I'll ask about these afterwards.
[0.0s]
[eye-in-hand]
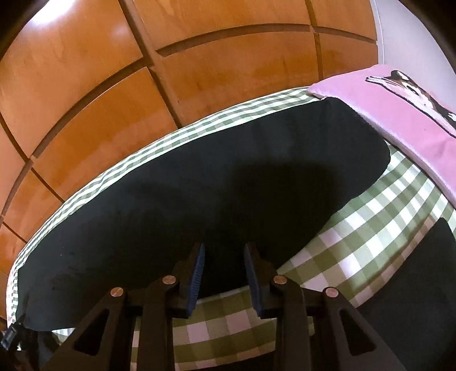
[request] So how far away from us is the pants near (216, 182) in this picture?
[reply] The depth is 15.6 centimeters.
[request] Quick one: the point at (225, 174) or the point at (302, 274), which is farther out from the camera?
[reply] The point at (225, 174) is the farther one.
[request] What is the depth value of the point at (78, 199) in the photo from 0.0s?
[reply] Its depth is about 24.5 centimeters.
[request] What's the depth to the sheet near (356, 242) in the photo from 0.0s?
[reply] Approximately 10.0 centimeters.
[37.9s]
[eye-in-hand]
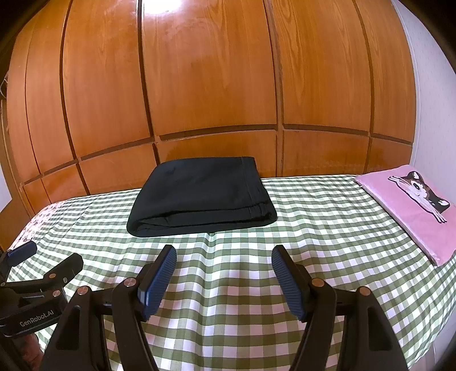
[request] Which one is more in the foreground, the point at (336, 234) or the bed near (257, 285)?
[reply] It's the bed near (257, 285).
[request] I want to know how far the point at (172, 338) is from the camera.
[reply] That's 14.9 centimeters.
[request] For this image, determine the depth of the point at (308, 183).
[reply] Roughly 45.1 centimeters.
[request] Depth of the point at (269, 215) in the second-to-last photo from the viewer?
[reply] The point at (269, 215) in the second-to-last photo sits about 13.0 centimeters away.
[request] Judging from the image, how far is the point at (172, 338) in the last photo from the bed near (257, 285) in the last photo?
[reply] Estimated: 13.1 centimeters.
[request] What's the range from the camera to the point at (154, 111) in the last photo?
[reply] 44.4 centimeters from the camera.
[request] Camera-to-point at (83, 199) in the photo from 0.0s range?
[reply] Somewhere near 23.9 centimeters.
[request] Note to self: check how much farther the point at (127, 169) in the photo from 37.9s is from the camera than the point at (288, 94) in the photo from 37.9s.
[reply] That's about 12.2 centimeters.
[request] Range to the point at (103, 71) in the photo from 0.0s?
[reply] That's 18.9 centimeters.
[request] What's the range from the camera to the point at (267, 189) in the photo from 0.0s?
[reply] Maybe 14.2 centimeters.
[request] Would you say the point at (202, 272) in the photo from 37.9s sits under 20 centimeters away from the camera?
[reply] No
